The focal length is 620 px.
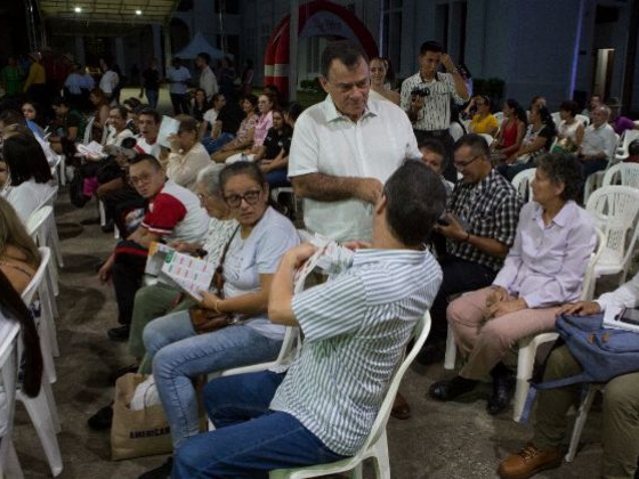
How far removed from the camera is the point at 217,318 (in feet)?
8.27

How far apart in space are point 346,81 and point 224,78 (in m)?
11.8

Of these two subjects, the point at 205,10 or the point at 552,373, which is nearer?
the point at 552,373

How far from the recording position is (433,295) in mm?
1722

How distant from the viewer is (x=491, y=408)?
298 centimetres

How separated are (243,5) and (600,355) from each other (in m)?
34.4

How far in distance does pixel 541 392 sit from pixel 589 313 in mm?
389

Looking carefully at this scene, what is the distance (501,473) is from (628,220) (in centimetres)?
232

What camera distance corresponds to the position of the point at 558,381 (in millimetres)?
2367

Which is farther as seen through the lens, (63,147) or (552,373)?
(63,147)

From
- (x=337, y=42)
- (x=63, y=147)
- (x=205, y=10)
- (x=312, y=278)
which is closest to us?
(x=337, y=42)

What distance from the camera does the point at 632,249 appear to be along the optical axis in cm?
376

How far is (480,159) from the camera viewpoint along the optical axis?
3.23m

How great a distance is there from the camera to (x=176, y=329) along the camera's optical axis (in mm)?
2643

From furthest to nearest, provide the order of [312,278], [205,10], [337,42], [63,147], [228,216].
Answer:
[205,10] > [63,147] > [312,278] > [228,216] > [337,42]

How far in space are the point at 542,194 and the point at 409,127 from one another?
74cm

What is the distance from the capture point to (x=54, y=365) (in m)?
3.51

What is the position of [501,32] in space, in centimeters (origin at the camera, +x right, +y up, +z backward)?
(436, 497, -1451)

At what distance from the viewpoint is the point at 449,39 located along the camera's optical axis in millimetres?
16800

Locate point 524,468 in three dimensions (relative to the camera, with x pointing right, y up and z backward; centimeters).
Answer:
(83, -93, -246)

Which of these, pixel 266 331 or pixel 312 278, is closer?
pixel 266 331

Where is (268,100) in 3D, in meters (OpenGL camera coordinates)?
(-0.56, 1.55, -6.95)

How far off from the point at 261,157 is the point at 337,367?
4.93m
